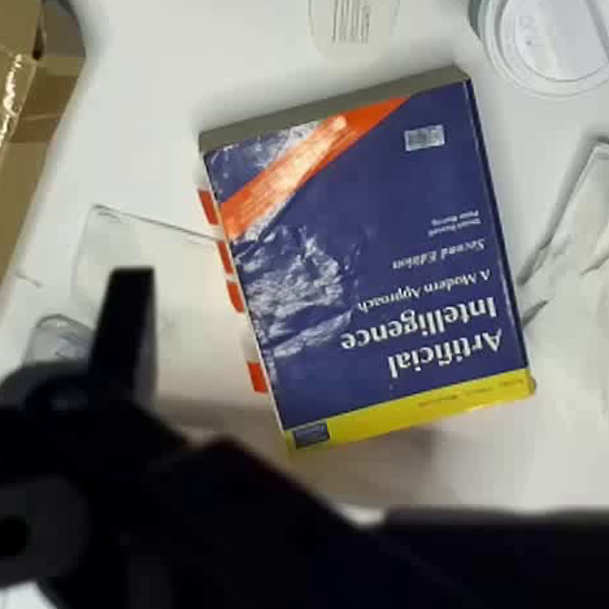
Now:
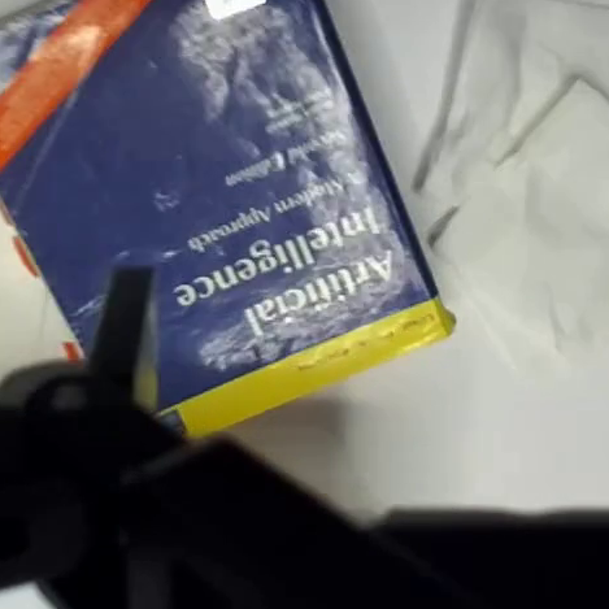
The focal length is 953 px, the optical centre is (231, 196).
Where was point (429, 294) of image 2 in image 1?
[522, 364]
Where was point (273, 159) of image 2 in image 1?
[429, 253]
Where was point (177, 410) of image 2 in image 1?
[323, 425]
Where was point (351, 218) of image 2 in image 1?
[476, 303]
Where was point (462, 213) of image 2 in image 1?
[550, 305]
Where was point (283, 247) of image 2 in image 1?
[424, 317]
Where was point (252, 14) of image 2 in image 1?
[433, 151]
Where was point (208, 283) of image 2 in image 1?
[365, 335]
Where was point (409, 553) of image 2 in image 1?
on the gripper
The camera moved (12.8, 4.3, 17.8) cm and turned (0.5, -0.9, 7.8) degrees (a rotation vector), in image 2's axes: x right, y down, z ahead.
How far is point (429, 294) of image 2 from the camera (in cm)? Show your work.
Match in image 1: (522, 364)
Lens distortion: small
Corrected for the turn = (522, 364) rotated by (-0.5, 0.9, -7.8) degrees = (560, 331)
Parallax in x = 560 - 429 = 131 px
Pixels from centre = 560 - 231 = 329 px
Depth = (focal length * move right - pixels from centre * move ahead) / parallax = (953 * 12.8 - 329 * 17.8) / 131 = (12198.4 - 5856.2) / 131 = 6342.2 / 131 = 48.4 cm
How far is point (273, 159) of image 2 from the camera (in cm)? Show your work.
Match in image 1: (429, 253)
Lens distortion: small
Corrected for the turn = (429, 253) rotated by (-0.5, 0.9, -7.8) degrees = (451, 233)
Parallax in x = 451 - 273 = 178 px
Pixels from centre = 451 - 231 = 220 px
Depth = (focal length * move right - pixels from centre * move ahead) / parallax = (953 * 12.8 - 220 * 17.8) / 178 = (12198.4 - 3916) / 178 = 8282.4 / 178 = 46.5 cm
